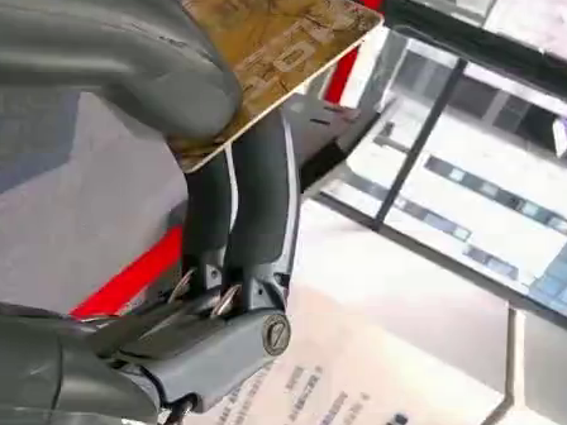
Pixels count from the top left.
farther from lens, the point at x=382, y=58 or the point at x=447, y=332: The point at x=382, y=58
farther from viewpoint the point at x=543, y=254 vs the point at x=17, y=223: The point at x=543, y=254
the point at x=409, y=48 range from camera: 12.1 ft
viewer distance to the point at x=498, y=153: 12.4 ft
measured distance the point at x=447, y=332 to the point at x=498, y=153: 4.4 ft
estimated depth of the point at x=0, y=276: 6.7 ft
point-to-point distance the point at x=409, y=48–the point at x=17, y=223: 9.0 ft
